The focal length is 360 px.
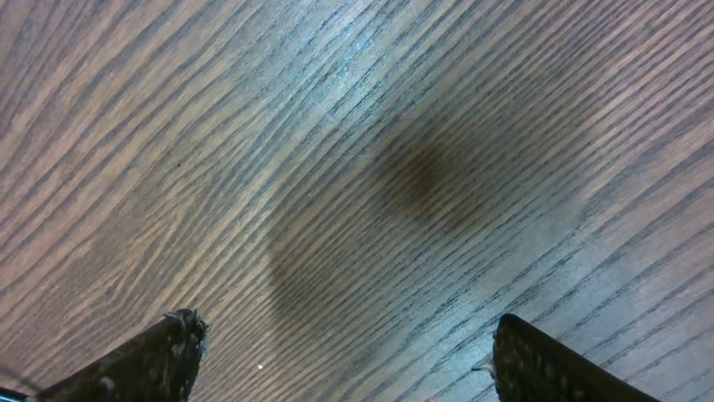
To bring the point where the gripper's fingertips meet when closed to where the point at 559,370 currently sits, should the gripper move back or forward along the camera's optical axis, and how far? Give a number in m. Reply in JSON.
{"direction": "back", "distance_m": 0.028}

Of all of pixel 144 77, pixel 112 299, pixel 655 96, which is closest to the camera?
pixel 655 96

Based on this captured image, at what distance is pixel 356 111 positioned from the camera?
127 millimetres

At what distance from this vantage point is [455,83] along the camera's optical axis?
12.0 centimetres

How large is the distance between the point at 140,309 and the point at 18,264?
6.0 cm

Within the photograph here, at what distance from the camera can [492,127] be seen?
0.12 metres

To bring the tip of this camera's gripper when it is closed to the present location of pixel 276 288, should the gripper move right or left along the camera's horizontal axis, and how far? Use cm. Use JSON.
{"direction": "left", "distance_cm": 3.1}

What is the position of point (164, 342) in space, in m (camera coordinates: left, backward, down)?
(0.040, -0.075, 0.030)

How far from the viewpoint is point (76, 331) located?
6.53 inches

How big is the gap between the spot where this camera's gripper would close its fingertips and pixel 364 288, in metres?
0.05

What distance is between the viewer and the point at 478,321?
13.8 cm

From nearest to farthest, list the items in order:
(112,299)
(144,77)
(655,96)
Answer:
(655,96) → (144,77) → (112,299)

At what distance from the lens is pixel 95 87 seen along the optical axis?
0.452ft

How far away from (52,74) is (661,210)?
0.743ft

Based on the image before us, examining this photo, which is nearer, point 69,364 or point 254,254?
point 254,254

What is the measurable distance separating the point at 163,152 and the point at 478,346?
144 mm

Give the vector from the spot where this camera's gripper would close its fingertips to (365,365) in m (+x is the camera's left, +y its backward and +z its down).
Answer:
(-0.005, -0.054, 0.034)

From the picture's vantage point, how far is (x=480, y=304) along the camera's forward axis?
0.447 feet

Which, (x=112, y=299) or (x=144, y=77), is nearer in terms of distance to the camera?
(x=144, y=77)

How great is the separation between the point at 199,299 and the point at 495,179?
12.8cm

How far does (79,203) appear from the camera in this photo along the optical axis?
5.92 inches

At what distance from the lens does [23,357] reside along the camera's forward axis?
174 millimetres

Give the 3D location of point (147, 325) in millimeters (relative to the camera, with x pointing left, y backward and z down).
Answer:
(92, -160, 56)

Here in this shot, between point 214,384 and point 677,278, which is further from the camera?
point 214,384

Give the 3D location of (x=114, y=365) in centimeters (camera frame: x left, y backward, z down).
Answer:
(4.3, -6.5, 3.0)

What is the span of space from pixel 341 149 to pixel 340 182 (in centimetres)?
1.2

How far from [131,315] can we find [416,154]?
0.14 metres
